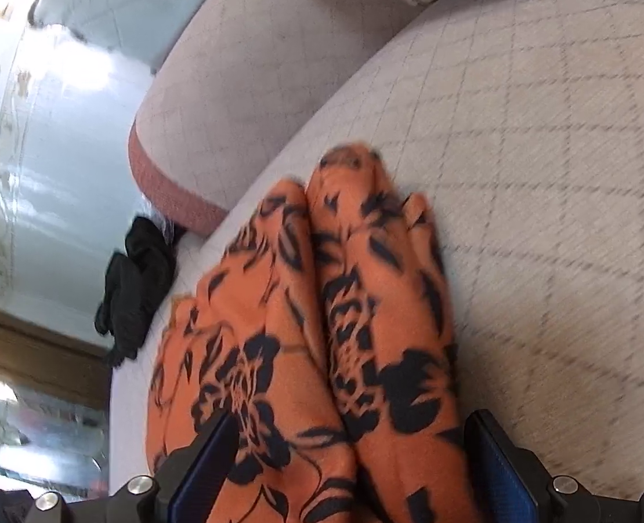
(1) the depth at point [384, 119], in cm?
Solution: 24.3 cm
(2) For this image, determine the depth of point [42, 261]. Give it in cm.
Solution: 89.6 cm
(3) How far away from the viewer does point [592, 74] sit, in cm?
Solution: 11.6 cm
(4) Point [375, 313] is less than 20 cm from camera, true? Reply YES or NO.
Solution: YES
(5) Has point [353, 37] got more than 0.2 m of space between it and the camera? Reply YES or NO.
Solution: YES
